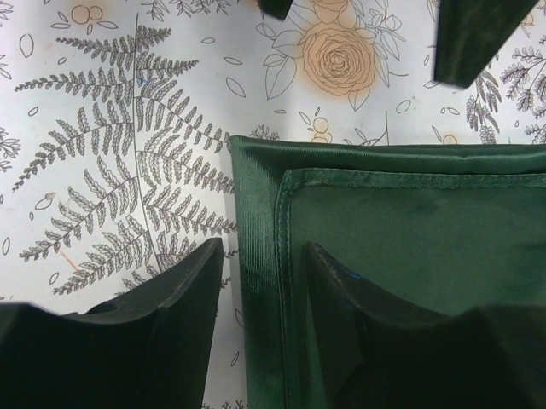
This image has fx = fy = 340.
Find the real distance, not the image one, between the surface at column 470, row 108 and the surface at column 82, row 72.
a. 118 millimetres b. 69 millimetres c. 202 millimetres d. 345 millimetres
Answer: c
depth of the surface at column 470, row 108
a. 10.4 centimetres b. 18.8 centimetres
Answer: b
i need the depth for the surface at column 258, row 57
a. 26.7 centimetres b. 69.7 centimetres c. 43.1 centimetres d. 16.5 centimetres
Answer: d
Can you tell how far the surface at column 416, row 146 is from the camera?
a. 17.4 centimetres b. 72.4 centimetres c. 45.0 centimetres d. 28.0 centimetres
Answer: a
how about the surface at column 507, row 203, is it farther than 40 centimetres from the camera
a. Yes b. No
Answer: b
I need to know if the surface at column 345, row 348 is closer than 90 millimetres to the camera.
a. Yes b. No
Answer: a
